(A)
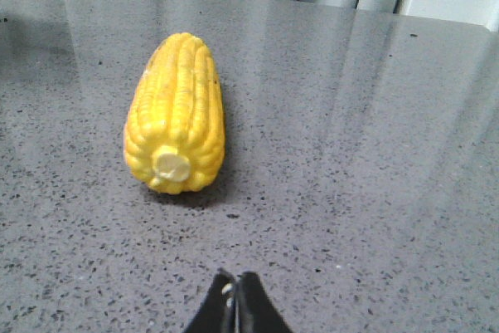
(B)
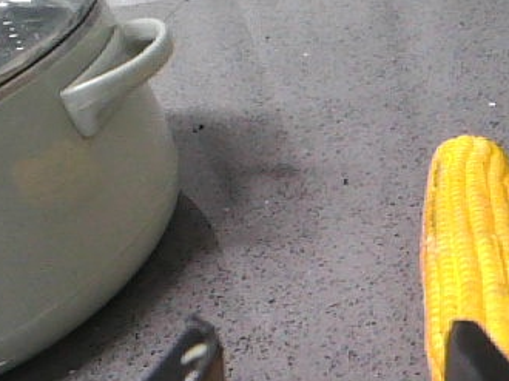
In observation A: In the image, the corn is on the left.
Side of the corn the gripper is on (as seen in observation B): left
